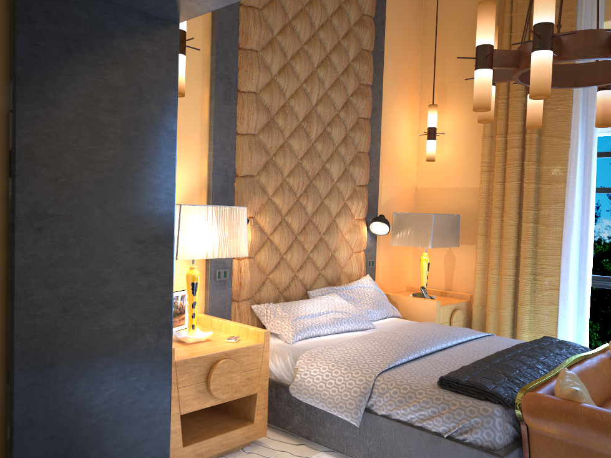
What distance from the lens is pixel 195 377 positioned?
2.90 meters

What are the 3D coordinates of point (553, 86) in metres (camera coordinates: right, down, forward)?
(1.37, -0.79, 3.09)

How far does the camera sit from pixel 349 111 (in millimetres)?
4663

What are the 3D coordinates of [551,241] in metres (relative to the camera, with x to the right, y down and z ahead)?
(2.03, 0.11, 4.58)

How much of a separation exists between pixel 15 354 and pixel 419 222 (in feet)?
12.0

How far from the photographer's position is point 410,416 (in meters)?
2.80

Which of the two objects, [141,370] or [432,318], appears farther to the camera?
[432,318]

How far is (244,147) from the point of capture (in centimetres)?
386

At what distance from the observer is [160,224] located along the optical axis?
2084mm

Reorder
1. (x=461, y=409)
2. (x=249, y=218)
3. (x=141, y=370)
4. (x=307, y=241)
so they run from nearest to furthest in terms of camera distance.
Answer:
(x=141, y=370) < (x=461, y=409) < (x=249, y=218) < (x=307, y=241)

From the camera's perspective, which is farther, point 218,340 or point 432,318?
point 432,318

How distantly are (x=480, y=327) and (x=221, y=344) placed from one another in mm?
2739

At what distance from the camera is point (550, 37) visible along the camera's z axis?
7.92 feet

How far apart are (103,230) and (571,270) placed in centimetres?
384

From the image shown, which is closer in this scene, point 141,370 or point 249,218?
point 141,370

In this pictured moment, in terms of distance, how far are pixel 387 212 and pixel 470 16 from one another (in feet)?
6.54

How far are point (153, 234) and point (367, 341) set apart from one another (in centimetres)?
188

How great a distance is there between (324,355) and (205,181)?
1.40 m

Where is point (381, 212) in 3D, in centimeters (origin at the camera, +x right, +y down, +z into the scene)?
(71, -16, 522)

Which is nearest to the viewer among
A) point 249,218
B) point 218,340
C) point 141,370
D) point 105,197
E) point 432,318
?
point 105,197

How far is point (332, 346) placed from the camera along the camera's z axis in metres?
3.48

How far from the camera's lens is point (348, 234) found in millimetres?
4762

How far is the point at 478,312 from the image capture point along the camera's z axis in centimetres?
497
